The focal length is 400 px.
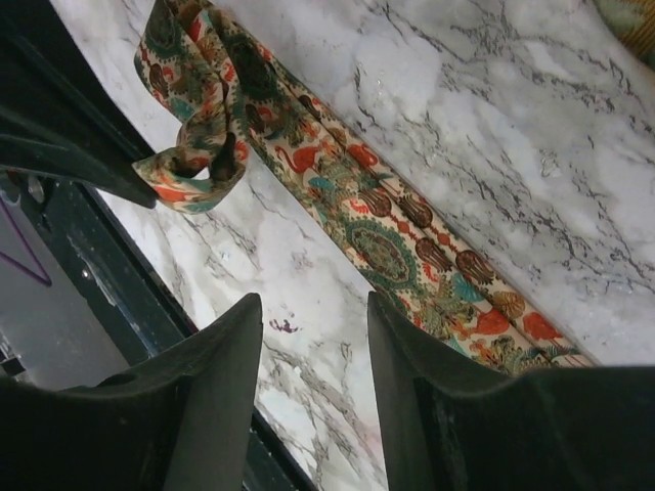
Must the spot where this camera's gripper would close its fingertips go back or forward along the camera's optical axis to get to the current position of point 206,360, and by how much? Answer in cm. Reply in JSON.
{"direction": "back", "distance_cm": 6.3}

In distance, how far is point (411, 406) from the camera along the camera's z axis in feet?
0.23

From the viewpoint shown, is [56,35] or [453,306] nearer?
[56,35]

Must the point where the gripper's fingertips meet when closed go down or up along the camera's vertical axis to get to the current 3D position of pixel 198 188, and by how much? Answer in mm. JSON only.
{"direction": "up", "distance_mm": 41}

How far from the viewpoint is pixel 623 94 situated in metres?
0.13

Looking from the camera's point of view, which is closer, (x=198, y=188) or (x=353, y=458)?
(x=198, y=188)

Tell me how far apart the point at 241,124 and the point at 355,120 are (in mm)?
57

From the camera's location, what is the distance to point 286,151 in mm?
208

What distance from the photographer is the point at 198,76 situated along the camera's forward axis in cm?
17.8

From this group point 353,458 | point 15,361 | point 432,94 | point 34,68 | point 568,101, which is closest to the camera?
point 34,68

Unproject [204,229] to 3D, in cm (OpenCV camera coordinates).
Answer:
(-9.0, -1.3, 28.7)

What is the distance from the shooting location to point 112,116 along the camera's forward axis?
13.9cm

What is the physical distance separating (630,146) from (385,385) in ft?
0.39

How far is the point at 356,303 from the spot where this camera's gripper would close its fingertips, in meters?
0.08

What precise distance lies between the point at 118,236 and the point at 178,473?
1.138ft

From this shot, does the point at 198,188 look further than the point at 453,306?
No

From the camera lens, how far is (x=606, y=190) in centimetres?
14.6

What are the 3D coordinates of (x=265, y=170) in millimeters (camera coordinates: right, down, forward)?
(-38, -45, 236)

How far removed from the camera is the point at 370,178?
0.625 feet

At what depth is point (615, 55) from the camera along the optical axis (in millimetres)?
132

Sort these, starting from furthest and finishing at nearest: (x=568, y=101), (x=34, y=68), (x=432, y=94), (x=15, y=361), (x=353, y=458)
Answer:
(x=15, y=361) → (x=353, y=458) → (x=432, y=94) → (x=568, y=101) → (x=34, y=68)

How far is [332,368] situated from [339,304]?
0.163ft

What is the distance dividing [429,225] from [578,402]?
155mm

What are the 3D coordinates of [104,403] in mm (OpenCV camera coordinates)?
(-26, 18, 46)

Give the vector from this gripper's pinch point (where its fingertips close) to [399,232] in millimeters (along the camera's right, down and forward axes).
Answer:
(39, -27, 40)

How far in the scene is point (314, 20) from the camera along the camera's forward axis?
0.618 ft

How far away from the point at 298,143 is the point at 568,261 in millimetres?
133
